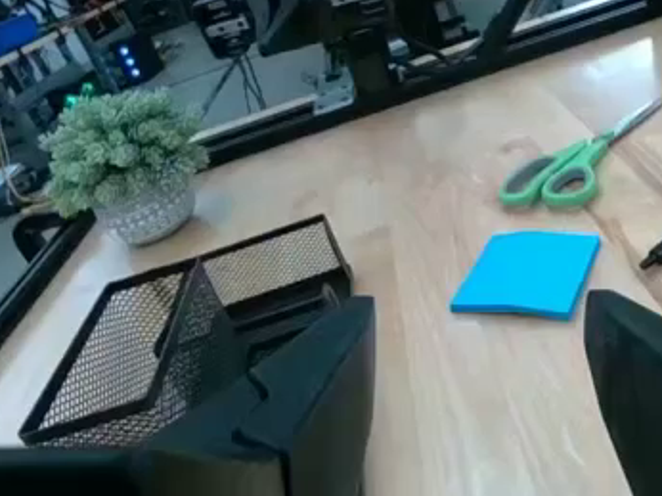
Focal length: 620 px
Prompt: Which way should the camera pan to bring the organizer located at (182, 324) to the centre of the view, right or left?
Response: Left.

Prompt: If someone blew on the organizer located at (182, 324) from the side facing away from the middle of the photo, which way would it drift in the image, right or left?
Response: Right.

